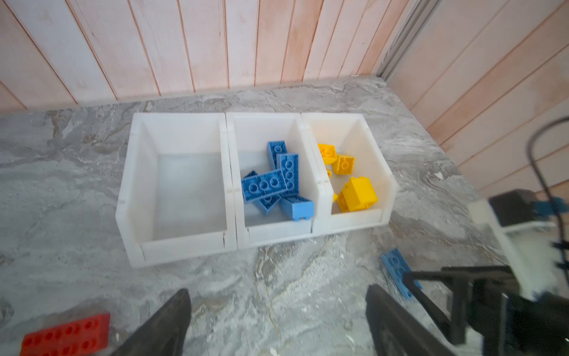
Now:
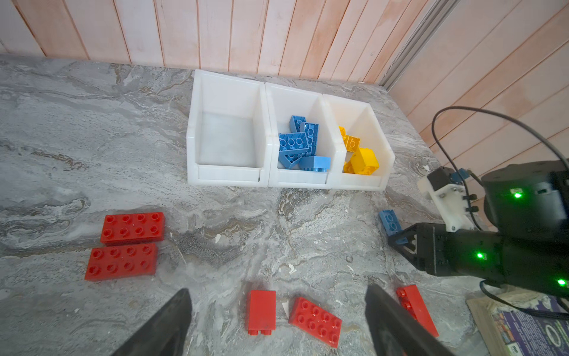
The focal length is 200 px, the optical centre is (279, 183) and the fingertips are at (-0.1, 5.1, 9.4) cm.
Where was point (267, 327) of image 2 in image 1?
out of view
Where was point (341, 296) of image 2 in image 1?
out of view
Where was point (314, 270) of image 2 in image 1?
[303, 351]
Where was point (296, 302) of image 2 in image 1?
out of view
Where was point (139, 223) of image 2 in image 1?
[67, 339]
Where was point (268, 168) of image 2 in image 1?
[233, 230]
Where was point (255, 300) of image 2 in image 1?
out of view
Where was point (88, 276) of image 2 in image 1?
out of view
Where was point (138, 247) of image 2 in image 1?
out of view
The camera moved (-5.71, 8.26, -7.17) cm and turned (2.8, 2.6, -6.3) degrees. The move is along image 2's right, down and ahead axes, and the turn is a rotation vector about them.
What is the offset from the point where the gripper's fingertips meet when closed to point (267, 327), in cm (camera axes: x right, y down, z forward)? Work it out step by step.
In image 1: out of view, so can't triangulate
Depth by eye ~ 23.1 cm
Right of the camera ~ -1.3 cm
Down from the camera ~ 15.5 cm
Offset = (right, down, depth) - fingertips = (-1.3, 15.5, 23.1) - (-0.1, 5.1, 9.4) = (-1.2, 10.4, 13.7) cm
Between the fingers? no
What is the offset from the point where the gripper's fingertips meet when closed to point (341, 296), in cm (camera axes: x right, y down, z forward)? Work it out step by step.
In image 1: out of view, so can't triangulate
Depth by eye ~ 30.3 cm
Right of the camera ~ 9.5 cm
Down from the camera ~ 16.0 cm
Offset = (right, down, depth) - fingertips = (9.5, 16.0, 30.3) - (-0.1, 5.1, 9.4) = (9.6, 10.9, 20.9) cm
Between the fingers? no
